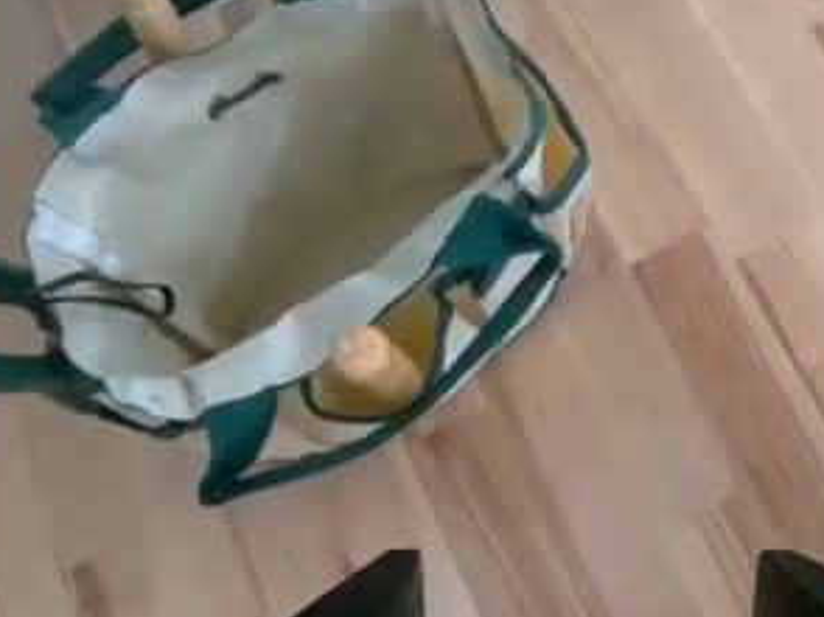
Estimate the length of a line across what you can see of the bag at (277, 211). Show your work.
Real size ≈ 20.3 cm
Endpoints: (37, 392), (508, 39)
Size in pixels = sqrt((508 - 37)^2 + (392 - 39)^2) = 589 px
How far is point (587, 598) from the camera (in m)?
0.402
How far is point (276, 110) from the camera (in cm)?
36.4
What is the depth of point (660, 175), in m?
0.441
